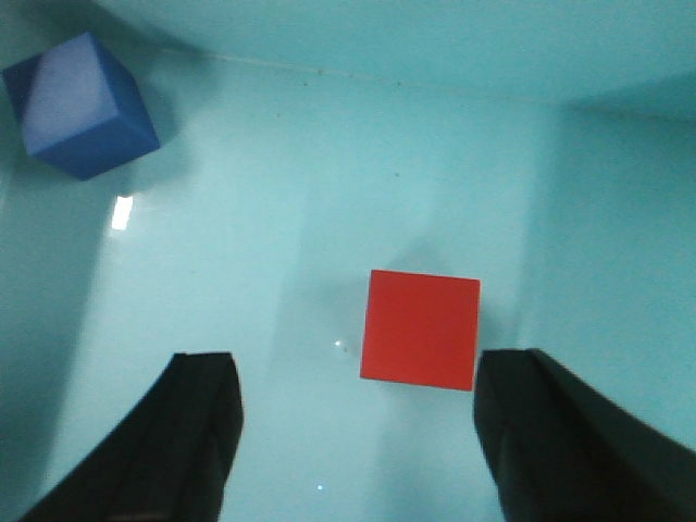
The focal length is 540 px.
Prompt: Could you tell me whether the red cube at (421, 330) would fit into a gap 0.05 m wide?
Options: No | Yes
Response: Yes

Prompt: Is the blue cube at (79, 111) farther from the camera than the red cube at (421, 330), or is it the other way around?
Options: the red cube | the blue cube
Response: the blue cube

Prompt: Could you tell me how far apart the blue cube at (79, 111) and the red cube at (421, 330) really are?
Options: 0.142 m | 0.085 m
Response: 0.142 m

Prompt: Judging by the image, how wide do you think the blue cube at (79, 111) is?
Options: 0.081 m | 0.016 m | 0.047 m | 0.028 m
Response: 0.047 m

